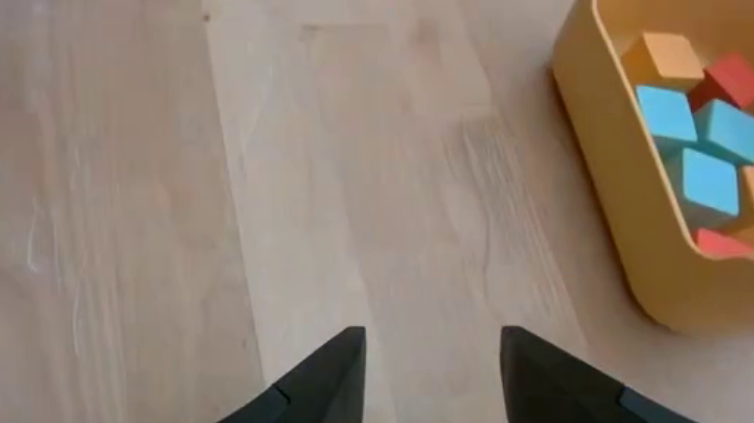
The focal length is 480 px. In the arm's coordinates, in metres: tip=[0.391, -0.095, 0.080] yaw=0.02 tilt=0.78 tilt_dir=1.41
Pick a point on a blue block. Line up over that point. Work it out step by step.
Blue block: pixel (729, 128)
Spot straight below the gripper: (374, 397)
Error right in the picture ≈ 0.175 m
Error up in the picture ≈ 0.132 m
Picture right, in the arm's axes = (cos(yaw), sin(yaw)) = (cos(0.02), sin(0.02)) = (1.000, 0.020)
Picture up, in the arm's axes = (-sin(yaw), cos(yaw)) = (-0.020, 1.000)
Move = error right × picture right + error up × picture up = 0.175 × (1.000, 0.020) + 0.132 × (-0.020, 1.000) = (0.172, 0.136) m
Target = tip + move = (0.391, -0.095) + (0.172, 0.136) = (0.563, 0.041) m
Length of the move = √(0.172² + 0.136²) = 0.219 m
Already lined up (within 0.02 m)? 0.219 ≥ 0.02, so no
